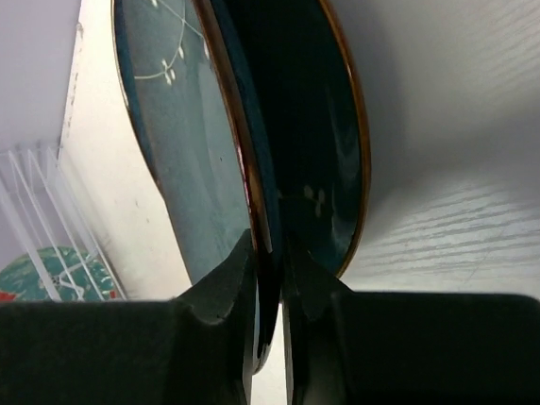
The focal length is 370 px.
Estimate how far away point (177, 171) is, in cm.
23.0
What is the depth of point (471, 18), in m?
0.12
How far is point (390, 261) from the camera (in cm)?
17.8
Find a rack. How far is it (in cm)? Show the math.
Position in the image: (37, 192)
Endpoints: (17, 242), (81, 212)
Span in pixels = sqrt((81 - 17)**2 + (242 - 212)**2) = 71 px
Physical span ~ 12.4 cm
Depth = focal length * physical span / span in pixels = 370 * 12.4 / 71 = 64.6 cm
